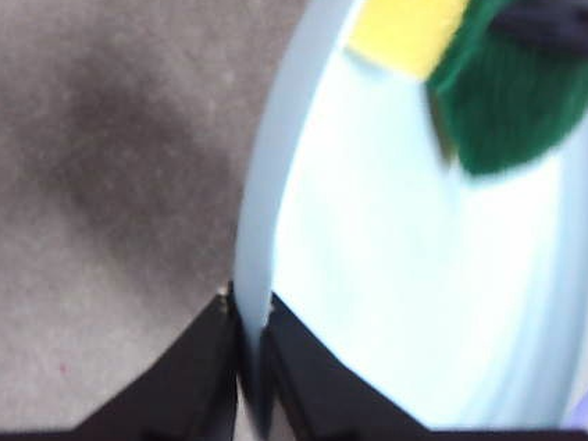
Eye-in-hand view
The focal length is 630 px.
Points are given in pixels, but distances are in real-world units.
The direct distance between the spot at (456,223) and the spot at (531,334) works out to 0.058 m.
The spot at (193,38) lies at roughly 0.307 m from the camera.
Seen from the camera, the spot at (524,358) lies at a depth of 0.226 m.
